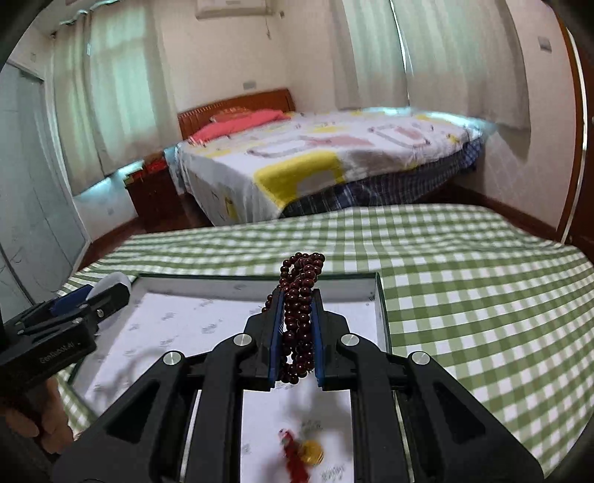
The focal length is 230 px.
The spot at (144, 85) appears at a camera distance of 1491 mm.
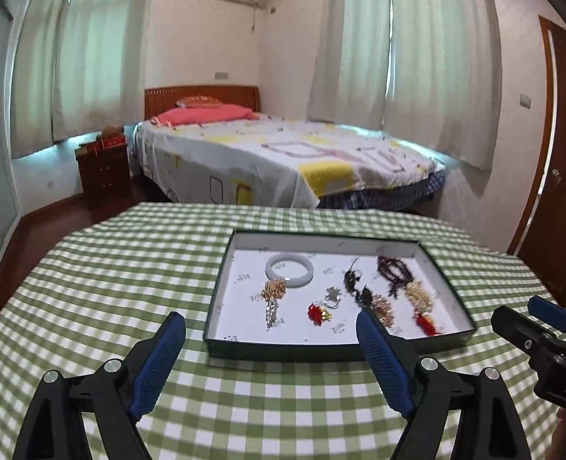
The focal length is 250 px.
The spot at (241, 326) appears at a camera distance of 260 mm.
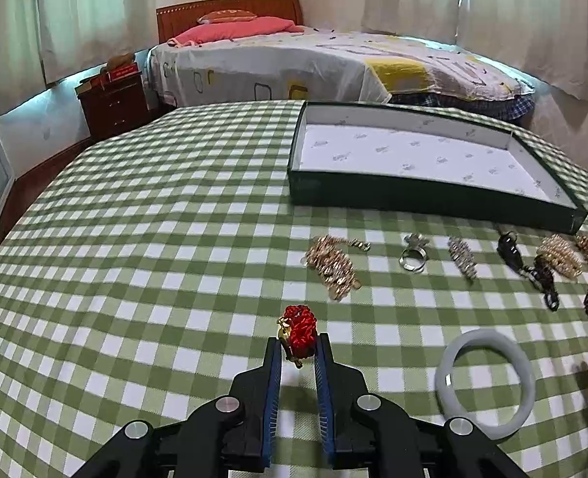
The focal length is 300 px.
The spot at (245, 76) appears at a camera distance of 905 mm.
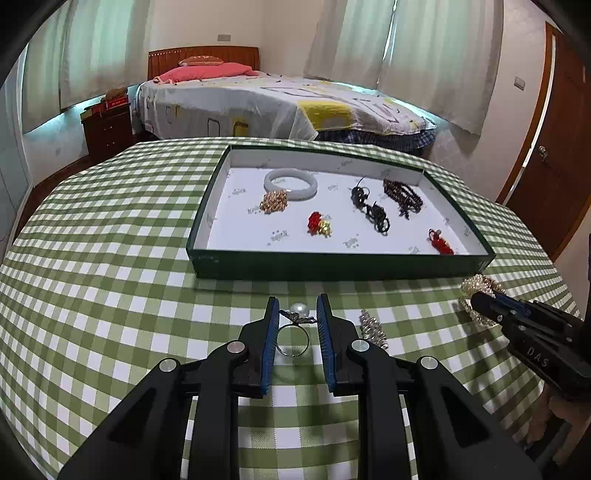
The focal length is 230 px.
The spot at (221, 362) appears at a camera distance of 64 mm.
